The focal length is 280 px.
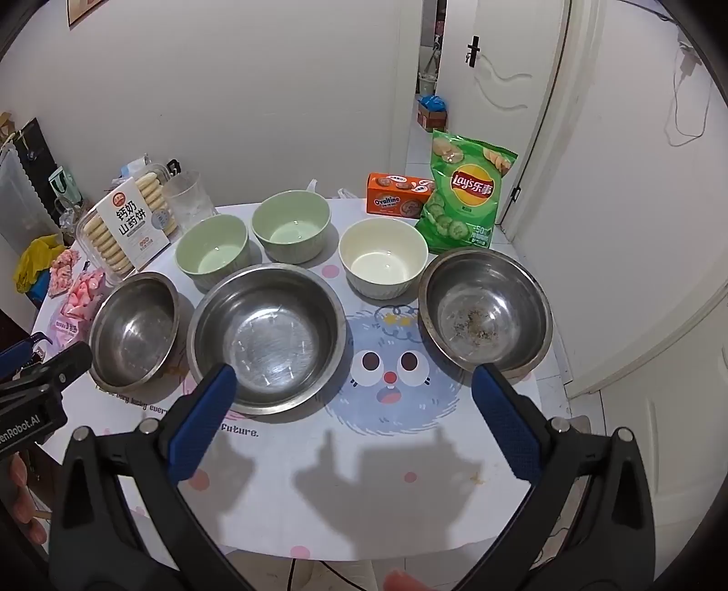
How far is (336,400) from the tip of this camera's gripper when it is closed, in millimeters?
189

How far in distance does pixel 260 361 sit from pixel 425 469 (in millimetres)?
229

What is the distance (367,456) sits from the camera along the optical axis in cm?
25.6

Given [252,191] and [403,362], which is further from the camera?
[252,191]

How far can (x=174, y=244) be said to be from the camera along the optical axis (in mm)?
436

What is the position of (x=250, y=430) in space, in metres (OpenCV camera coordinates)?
(-0.114, 0.163, 0.269)

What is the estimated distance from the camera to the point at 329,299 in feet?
1.02

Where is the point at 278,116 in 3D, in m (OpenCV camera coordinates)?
(-0.263, -0.604, 0.843)

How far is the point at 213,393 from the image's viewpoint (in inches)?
3.37

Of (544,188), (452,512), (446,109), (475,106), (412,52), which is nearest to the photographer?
(452,512)

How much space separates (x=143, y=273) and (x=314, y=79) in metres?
0.81

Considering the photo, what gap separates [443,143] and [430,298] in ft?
0.74

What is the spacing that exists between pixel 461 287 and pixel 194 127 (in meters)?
1.07

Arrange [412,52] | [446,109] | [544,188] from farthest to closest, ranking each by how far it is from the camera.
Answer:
[446,109]
[544,188]
[412,52]

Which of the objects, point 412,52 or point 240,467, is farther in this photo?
point 412,52

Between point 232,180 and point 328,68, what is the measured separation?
0.61 metres

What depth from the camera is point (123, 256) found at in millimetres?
366

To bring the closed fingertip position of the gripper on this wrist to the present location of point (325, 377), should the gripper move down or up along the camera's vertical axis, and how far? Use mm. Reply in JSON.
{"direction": "down", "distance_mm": 52}

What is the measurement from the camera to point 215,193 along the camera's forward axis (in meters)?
1.10

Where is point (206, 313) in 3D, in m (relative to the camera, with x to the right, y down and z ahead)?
(-0.176, 0.033, 0.305)

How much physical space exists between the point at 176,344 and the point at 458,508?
376 mm

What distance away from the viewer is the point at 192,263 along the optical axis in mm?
380

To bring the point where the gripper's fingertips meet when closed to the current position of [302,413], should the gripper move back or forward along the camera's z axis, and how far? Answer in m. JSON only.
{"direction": "forward", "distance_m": 0.155}

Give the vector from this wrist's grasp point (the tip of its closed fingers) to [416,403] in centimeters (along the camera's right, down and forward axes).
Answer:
(7.1, 9.6, 16.1)

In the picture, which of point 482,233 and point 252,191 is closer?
point 482,233

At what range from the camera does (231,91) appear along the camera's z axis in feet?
2.41

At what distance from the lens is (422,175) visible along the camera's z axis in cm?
180.5
